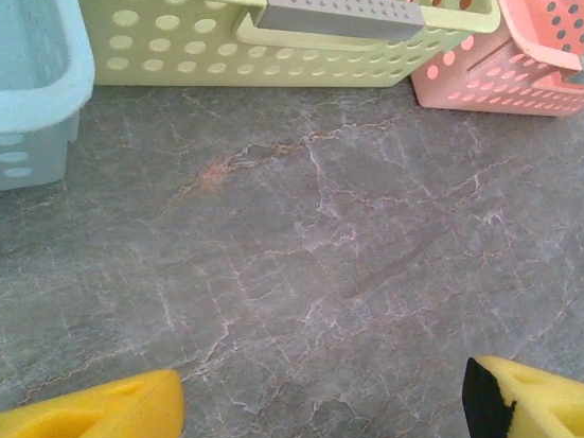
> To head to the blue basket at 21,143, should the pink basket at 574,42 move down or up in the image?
down
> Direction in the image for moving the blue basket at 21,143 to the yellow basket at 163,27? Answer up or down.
up
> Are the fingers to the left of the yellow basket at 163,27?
no
